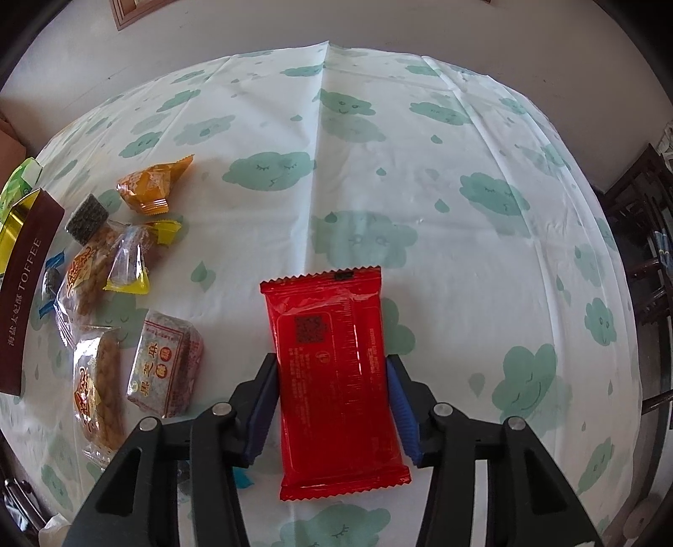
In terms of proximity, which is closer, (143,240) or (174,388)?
(174,388)

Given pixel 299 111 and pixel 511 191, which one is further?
pixel 299 111

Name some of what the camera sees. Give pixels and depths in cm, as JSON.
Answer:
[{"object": "cloud-print tablecloth", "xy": [421, 168], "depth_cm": 17.8}, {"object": "orange packet", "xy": [154, 183], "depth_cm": 13.0}, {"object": "sesame block", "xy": [166, 366], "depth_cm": 10.1}, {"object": "red snack packet", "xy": [336, 370], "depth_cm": 10.9}]

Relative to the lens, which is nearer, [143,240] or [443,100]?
[143,240]

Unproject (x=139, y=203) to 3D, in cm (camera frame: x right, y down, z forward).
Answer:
(-13.6, -6.2, 13.8)

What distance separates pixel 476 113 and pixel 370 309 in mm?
296

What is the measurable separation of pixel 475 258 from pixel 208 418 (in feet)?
0.553

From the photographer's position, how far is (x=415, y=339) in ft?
0.433

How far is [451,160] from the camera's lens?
18.4 cm

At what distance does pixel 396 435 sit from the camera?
0.327ft

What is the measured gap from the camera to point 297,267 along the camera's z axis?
0.474 feet

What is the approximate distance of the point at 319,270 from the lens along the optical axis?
5.69 inches

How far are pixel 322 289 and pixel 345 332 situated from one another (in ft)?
0.074

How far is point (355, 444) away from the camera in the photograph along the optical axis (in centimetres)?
9.8

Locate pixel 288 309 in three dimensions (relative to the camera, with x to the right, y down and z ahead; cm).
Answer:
(-2.0, 0.9, 11.8)

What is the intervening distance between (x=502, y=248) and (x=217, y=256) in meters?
0.193

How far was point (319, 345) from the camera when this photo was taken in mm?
112

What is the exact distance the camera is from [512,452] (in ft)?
0.167
